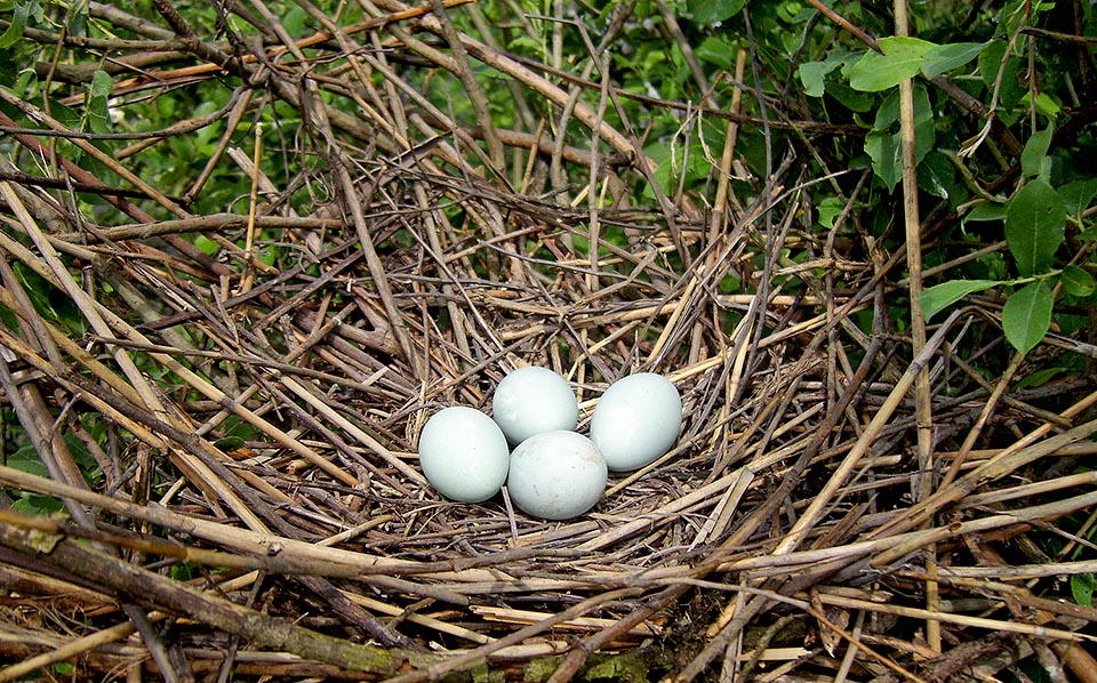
From this vantage point, how far off is the clutch of eggs? No need to be exact.

0.58 metres

Where along the depth axis is the green leaf located at (x=1035, y=226), counting from the camera? No need to be exact.

0.50 metres

Is point (x=122, y=577) more distant from the camera than 1 metre?

No

How far is the green leaf located at (x=1035, y=226) to the clutch of eggs located at (x=547, y=442)? No need to be exact.

0.25 metres

What's the depth of point (x=67, y=15) in this frame? No need to be exact.

0.64 metres

